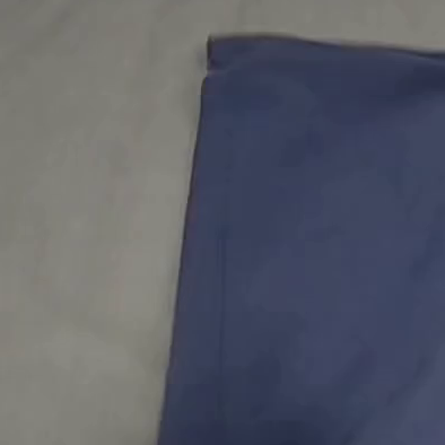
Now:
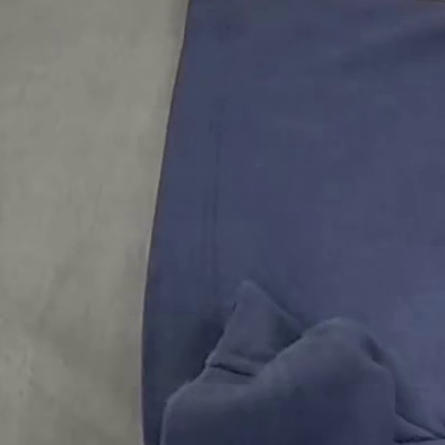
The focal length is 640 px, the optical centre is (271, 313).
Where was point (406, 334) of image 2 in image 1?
[360, 316]
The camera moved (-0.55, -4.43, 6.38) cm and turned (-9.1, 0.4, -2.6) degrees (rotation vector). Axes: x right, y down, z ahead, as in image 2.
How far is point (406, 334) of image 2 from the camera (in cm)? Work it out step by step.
In image 1: (360, 316)
Lens distortion: small
With the camera's turn undone = (360, 316) rotated by (9.1, -0.4, 2.6) degrees = (359, 218)
Disparity in y = 218 - 334 = -116 px
Pixels from centre = 218 - 313 = -95 px
Depth = (focal length * move down - pixels from centre * move ahead) / disparity = (640 * (-4.43) - (-95) * 6.38) / (-116) = (-2835.2 - (-606.1)) / (-116) = -2229.1 / (-116) = 19.2 cm
